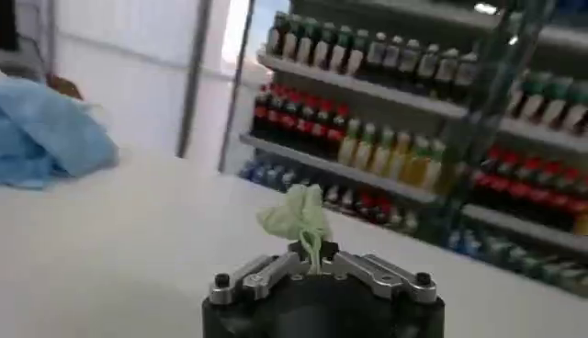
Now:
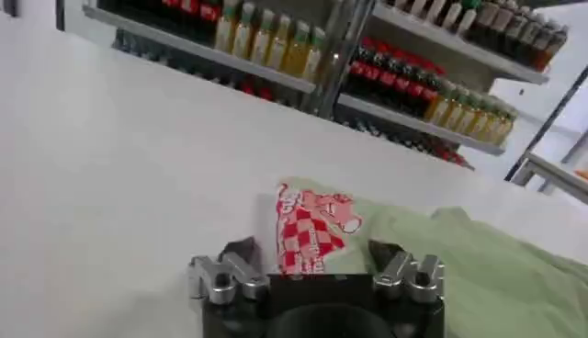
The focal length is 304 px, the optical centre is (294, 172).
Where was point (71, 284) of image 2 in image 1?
out of view
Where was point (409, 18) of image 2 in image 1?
[541, 130]
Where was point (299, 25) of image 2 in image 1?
[417, 140]
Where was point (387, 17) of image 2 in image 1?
[516, 131]
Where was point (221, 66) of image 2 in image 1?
[341, 177]
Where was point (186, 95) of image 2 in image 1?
[347, 243]
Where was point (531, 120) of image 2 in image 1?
out of view
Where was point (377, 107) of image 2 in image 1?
[508, 219]
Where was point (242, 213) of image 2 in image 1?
out of view
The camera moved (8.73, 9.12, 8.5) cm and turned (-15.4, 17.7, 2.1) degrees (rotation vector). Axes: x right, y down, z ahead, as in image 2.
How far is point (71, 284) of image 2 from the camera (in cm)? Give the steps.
Match in image 1: out of view, so can't triangulate
Estimated depth: about 15.7 cm
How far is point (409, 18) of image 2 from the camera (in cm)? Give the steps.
Match in image 1: (541, 130)
Lens distortion: small
Without the rotation = (541, 130) rotated by (15.4, -17.7, -2.1) degrees = (421, 50)
Parallax in y = 50 - 18 = 32 px
Pixels from centre = 50 - 172 = -122 px
Depth = (focal length * move down - pixels from centre * move ahead) / parallax = (304 * 9.12 - (-122) * 8.5) / 32 = (2772.48 - (-1037)) / 32 = 3809.48 / 32 = 119.0 cm
